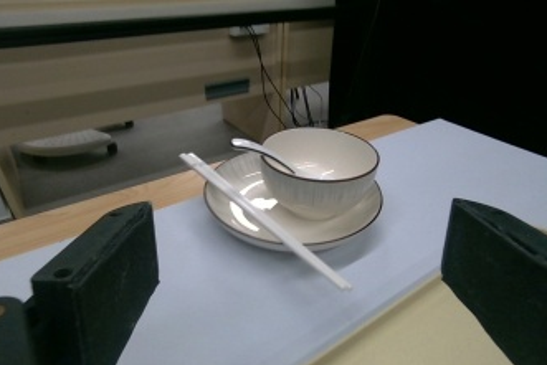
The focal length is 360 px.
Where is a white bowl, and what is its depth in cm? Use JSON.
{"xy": [336, 157], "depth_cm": 37.9}
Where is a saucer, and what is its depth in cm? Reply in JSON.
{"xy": [243, 227], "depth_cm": 34.0}
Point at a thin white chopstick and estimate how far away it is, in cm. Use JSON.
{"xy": [304, 251], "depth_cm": 27.7}
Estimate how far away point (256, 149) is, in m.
0.327
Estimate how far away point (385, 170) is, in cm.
46.0
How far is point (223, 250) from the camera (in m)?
0.334
